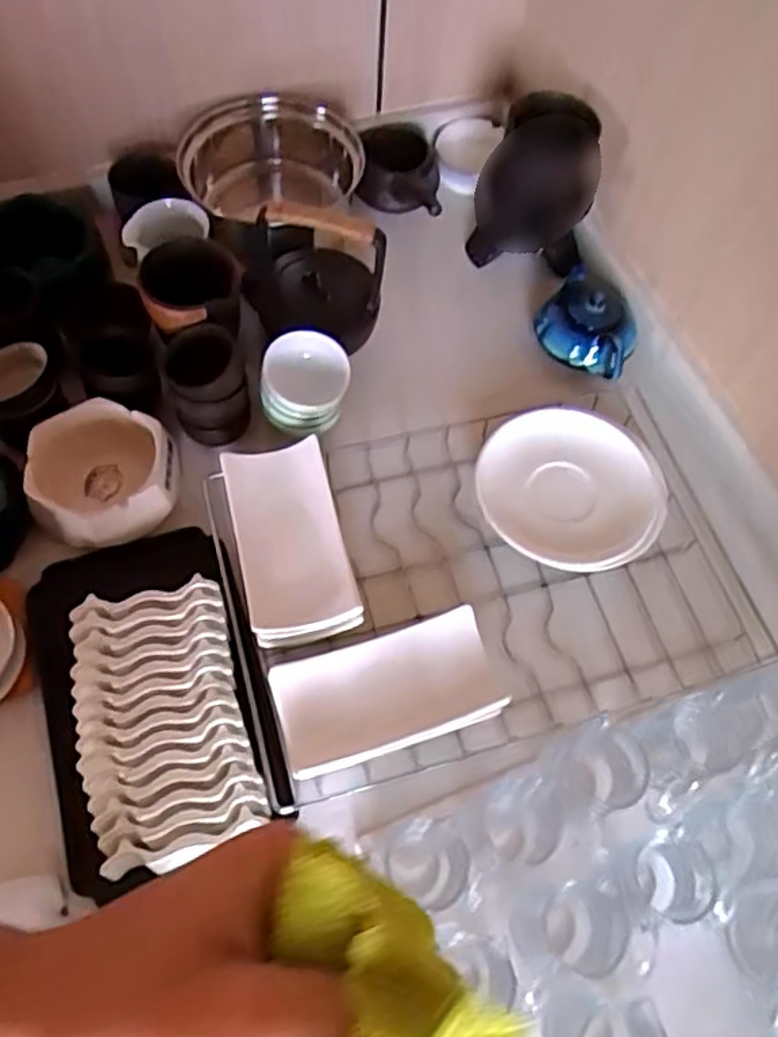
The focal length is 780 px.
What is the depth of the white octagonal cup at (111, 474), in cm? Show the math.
Endpoints: (23, 473), (179, 473)
True size ~ 12.2 cm
Size in pixels = 179 - 23 = 156 px
Depth = focal length * true size / size in pixels = 780 * 12.2 / 156 = 61.0 cm
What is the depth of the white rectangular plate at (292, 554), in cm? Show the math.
Endpoints: (274, 450), (311, 642)
True size ~ 14.2 cm
Size in pixels = sqrt((311 - 274)**2 + (642 - 450)**2) = 196 px
Depth = focal length * true size / size in pixels = 780 * 14.2 / 196 = 56.5 cm
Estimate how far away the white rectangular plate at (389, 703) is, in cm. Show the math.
Endpoints: (281, 735), (494, 666)
True size ~ 15.2 cm
Size in pixels = sqrt((494 - 281)**2 + (735 - 666)**2) = 224 px
Depth = focal length * true size / size in pixels = 780 * 15.2 / 224 = 52.9 cm
